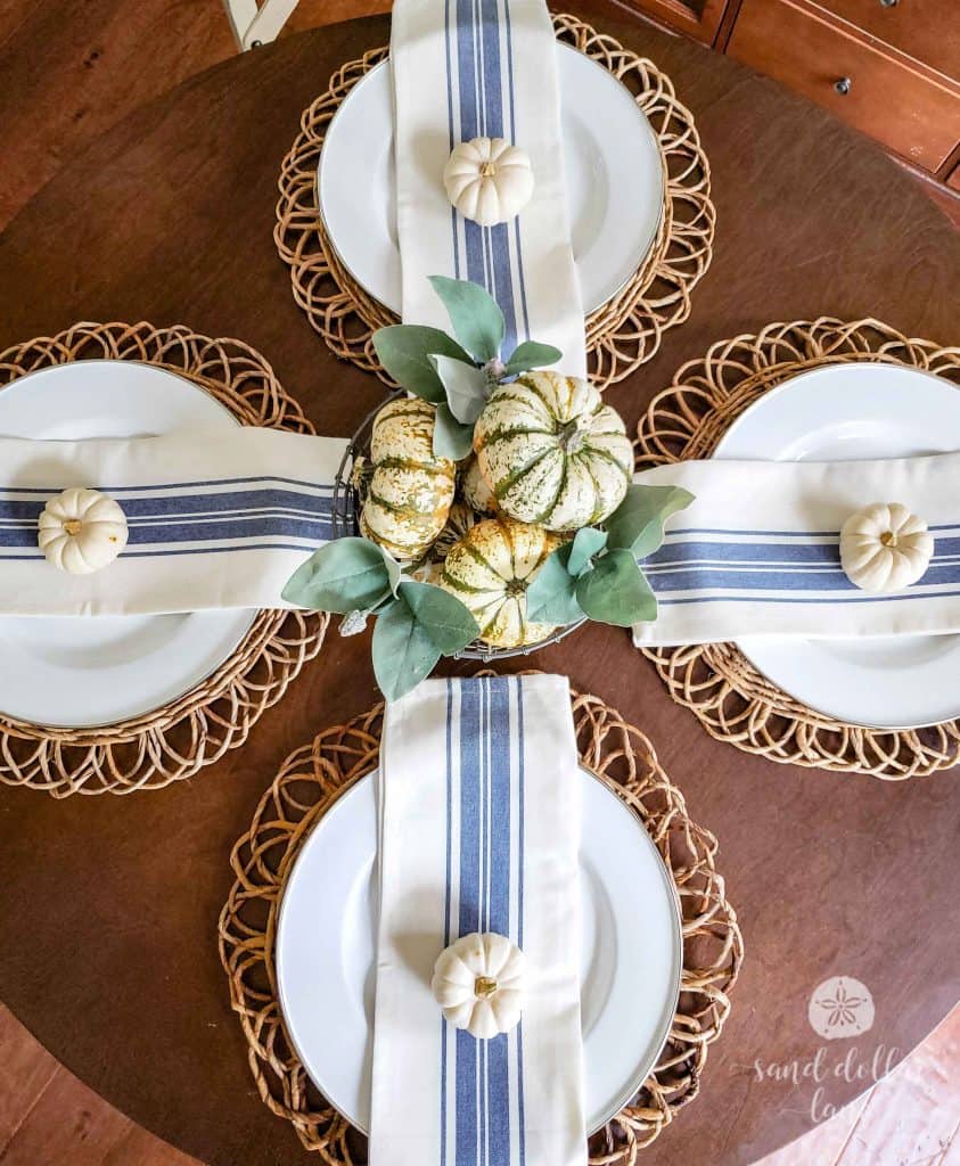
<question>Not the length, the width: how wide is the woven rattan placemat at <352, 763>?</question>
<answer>38.5 centimetres</answer>
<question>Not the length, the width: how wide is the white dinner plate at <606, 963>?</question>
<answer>29.3 centimetres</answer>
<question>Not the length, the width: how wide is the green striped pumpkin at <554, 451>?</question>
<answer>10.7 centimetres</answer>
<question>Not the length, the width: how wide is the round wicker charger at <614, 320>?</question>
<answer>36.3 centimetres</answer>
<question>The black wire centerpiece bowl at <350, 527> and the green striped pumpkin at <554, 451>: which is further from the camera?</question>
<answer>the black wire centerpiece bowl</answer>
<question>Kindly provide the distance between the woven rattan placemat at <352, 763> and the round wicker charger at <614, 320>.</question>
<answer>41.1 centimetres</answer>
